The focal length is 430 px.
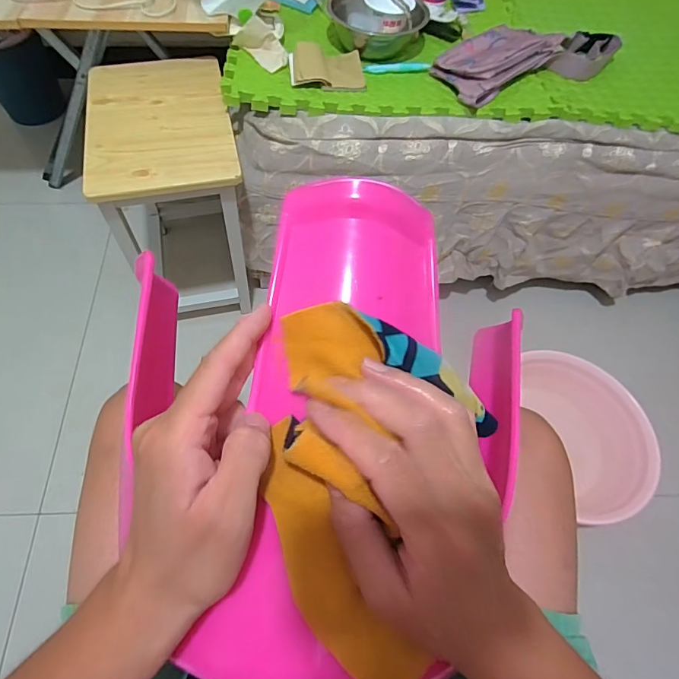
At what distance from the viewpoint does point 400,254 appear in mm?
260

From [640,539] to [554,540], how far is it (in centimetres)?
101.9

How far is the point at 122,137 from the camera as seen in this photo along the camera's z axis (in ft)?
2.137

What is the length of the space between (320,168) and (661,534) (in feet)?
3.996

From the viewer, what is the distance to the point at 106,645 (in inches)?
7.37

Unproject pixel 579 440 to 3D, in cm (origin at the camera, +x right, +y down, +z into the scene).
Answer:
(50.2, 21.0, 98.4)

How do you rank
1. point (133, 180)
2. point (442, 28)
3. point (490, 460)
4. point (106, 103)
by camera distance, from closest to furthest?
point (490, 460) → point (133, 180) → point (106, 103) → point (442, 28)

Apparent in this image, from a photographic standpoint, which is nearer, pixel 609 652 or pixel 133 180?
pixel 133 180

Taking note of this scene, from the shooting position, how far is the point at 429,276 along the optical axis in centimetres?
26.2

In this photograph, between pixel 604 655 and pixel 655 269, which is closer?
pixel 655 269

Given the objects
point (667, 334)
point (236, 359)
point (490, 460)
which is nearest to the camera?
point (236, 359)

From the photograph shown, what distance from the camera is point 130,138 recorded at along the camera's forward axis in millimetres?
652

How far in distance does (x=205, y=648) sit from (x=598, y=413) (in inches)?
37.12

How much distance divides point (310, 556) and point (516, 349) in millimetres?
275

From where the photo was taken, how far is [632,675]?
3.953 feet

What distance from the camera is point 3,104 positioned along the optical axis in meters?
1.214

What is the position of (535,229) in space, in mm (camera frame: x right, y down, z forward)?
(394, -229, 905)

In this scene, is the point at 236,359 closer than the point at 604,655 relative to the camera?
Yes

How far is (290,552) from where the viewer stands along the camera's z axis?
8.25 inches

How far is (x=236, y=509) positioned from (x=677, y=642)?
1439 mm

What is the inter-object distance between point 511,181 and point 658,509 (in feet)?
3.083

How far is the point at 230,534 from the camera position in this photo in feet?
0.572

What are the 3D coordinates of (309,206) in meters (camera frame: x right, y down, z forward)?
(-0.019, -0.079, 0.247)
